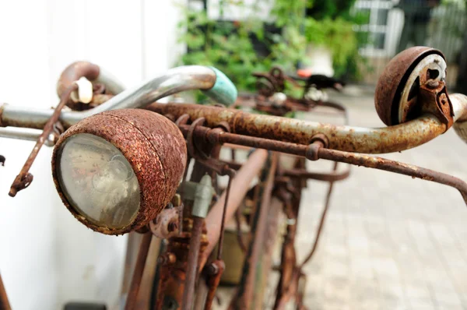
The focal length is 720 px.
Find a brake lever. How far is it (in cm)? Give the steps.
Position in the image: (41, 140)
Edge pixels: (12, 196), (75, 83)
Span in the image = √((75 - 12)² + (196 - 83)²) = 129 px
True span ≈ 10.8 cm
Depth = focal length · true span / span in the image = 720 · 10.8 / 129 = 60.3 cm
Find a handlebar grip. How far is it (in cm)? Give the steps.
Position in the image: (222, 89)
Edge pixels: (212, 67), (229, 105)
Span in the image = √((229 - 212)² + (105 - 67)²) = 42 px
True span ≈ 4.1 cm
Depth = focal length · true span / span in the image = 720 · 4.1 / 42 = 70.3 cm
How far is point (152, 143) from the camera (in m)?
0.525
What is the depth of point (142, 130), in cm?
52.5
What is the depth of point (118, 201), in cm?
54.9
